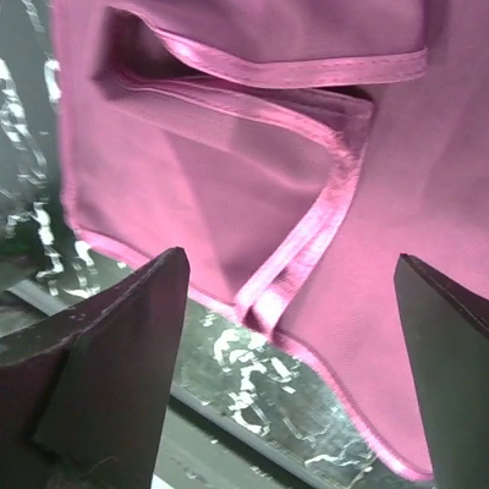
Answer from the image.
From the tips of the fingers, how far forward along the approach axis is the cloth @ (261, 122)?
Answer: 48 mm
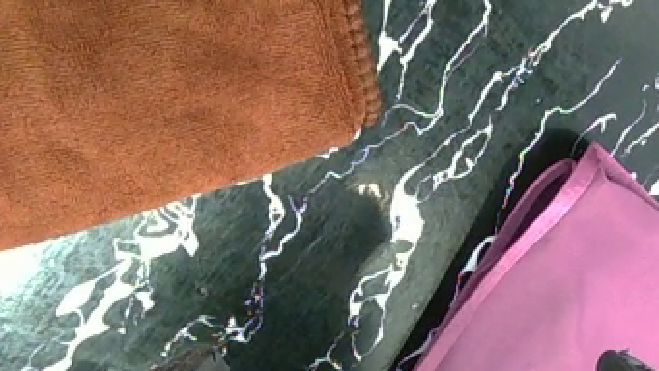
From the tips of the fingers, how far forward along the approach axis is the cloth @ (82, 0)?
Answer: 98 mm
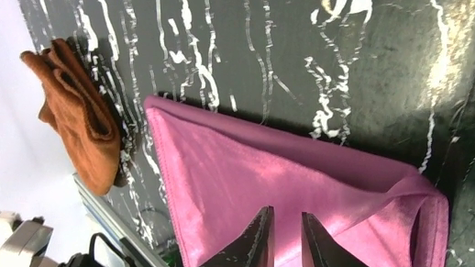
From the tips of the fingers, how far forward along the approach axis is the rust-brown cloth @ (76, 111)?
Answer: 221 mm
